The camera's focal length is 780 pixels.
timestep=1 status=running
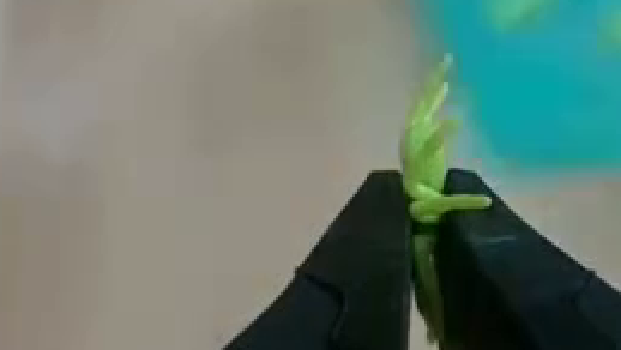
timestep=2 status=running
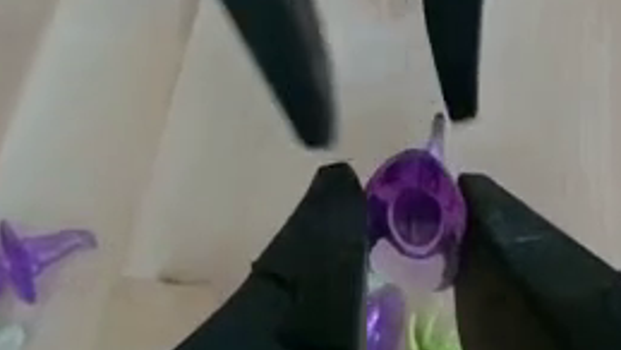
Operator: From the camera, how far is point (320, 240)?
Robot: roughly 8.4cm
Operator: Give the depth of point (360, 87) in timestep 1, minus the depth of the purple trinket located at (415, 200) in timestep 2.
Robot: 17.6cm
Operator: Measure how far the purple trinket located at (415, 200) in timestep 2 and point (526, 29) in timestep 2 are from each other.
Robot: roughly 15.8cm
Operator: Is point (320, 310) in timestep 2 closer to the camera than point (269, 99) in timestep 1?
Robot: yep
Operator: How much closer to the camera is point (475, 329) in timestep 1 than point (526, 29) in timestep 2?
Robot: 15.7cm
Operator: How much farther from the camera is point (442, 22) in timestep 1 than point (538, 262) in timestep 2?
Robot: 20.4cm
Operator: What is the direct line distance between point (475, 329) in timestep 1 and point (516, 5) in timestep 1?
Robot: roughly 24.3cm
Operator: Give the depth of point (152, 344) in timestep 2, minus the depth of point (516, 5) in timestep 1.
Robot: -9.9cm
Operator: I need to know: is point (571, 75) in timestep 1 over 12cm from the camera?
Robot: yep
